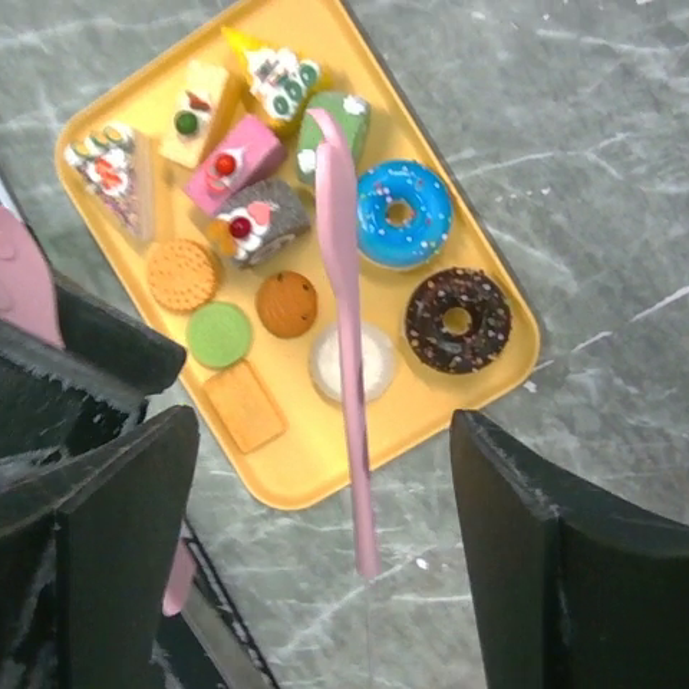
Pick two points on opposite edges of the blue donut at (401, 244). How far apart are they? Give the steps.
Real size: about 6.6 cm
Opposite edges: (404, 161), (404, 269)
Apparent size = 269 - 161 = 108 px
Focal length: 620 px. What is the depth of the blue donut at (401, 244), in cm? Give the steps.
Depth = focal length * real size / apparent size = 620 * 6.6 / 108 = 37.9 cm
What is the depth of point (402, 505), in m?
0.43
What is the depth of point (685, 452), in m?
0.41
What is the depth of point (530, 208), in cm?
40.7
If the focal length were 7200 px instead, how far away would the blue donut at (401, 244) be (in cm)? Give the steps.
Depth = focal length * real size / apparent size = 7200 * 6.6 / 108 = 440.0 cm
